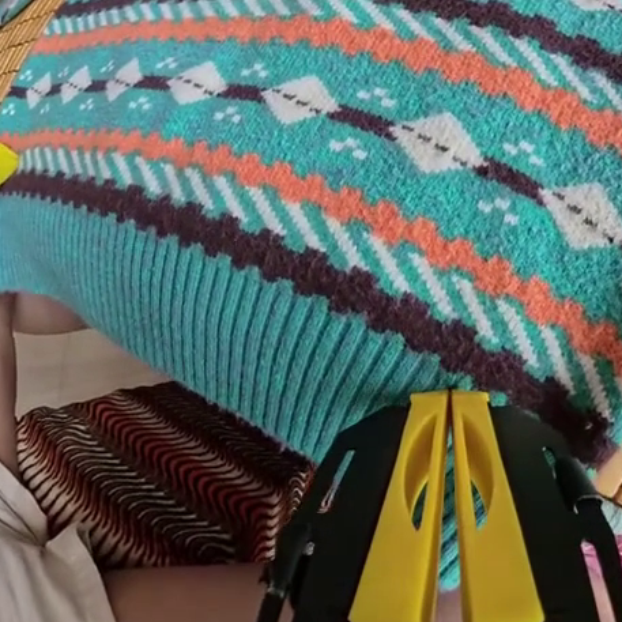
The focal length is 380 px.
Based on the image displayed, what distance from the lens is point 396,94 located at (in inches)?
6.48

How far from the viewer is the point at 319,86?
18.0cm

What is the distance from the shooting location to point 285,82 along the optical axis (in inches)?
7.39

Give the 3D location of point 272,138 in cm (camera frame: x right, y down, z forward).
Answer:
(-2.3, -8.4, 18.7)

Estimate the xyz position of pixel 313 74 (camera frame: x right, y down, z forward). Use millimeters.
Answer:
(-7, -119, 182)

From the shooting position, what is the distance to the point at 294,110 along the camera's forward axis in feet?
0.602

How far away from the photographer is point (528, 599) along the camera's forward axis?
4.4 cm

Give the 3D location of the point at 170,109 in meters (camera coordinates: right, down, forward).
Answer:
(-0.088, -0.118, 0.214)

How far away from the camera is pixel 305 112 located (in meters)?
0.181

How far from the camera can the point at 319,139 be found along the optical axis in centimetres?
17.7

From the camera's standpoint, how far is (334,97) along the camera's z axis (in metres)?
0.176

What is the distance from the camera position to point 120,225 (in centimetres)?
22.3
